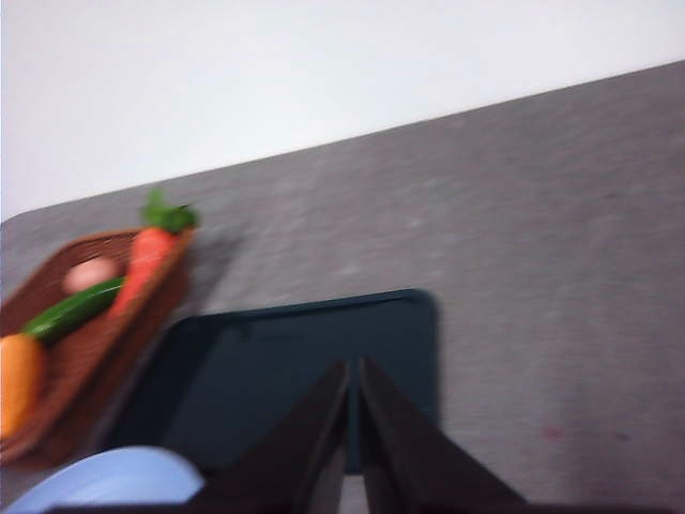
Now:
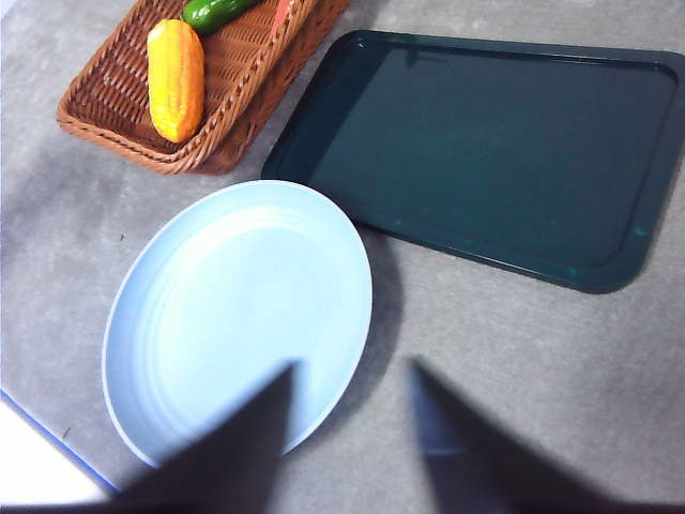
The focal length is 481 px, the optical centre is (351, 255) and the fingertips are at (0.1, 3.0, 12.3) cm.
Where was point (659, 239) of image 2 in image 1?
[446, 412]
